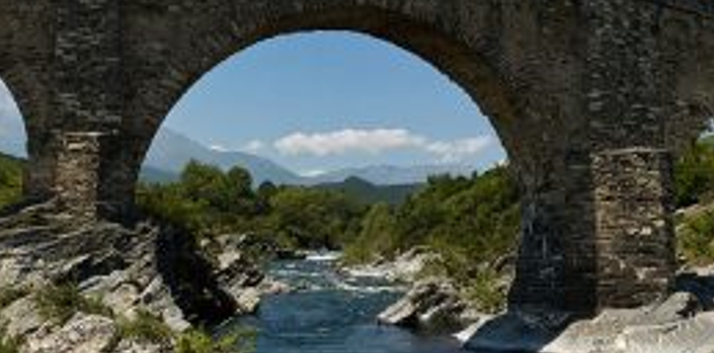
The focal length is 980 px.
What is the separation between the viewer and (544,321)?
25196 millimetres

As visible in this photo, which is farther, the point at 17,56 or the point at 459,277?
the point at 459,277

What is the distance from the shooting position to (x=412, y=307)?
32260mm

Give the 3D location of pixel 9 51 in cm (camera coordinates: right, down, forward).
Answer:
(-724, -261, 2083)

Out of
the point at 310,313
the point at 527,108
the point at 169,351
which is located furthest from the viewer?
the point at 310,313

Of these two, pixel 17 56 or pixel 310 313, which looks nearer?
pixel 17 56

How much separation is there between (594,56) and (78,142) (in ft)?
41.8

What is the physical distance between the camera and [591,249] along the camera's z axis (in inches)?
983

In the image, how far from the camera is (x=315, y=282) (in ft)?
176

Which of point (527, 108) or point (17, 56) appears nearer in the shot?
point (17, 56)

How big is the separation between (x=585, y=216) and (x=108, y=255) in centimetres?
1225

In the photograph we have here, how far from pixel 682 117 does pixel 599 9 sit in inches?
159

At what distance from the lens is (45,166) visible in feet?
67.0

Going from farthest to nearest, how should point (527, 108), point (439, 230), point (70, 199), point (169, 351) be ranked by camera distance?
point (439, 230), point (527, 108), point (70, 199), point (169, 351)

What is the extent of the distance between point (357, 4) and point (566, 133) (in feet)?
21.2

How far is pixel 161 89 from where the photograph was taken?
2125cm

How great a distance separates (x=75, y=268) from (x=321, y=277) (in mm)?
41601

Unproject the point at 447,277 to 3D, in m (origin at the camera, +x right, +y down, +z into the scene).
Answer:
(3.72, 4.11, 39.89)

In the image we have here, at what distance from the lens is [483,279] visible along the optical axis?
32.8 meters

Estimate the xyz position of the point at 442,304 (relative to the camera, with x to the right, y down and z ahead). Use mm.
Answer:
(2824, 4229, 32211)

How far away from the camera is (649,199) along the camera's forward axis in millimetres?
24812

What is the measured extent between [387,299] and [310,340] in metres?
15.2

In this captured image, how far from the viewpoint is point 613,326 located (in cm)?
2395
